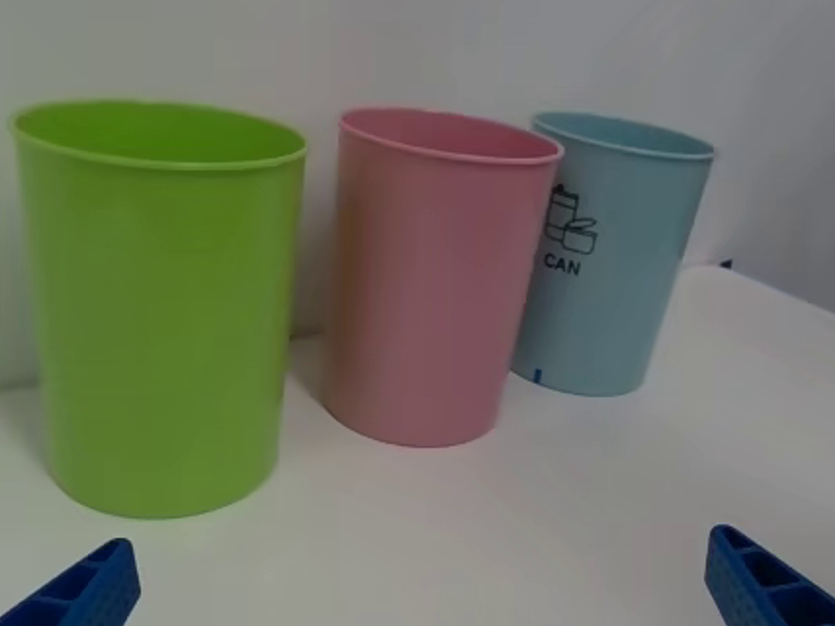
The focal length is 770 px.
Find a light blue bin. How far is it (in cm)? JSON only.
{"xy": [607, 259], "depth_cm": 60.2}
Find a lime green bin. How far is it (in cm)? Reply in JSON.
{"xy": [157, 306], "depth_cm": 39.5}
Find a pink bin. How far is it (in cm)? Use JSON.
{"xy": [439, 274], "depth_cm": 49.2}
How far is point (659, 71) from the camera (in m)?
0.816
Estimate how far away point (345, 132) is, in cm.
49.6
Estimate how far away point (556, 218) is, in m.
0.612
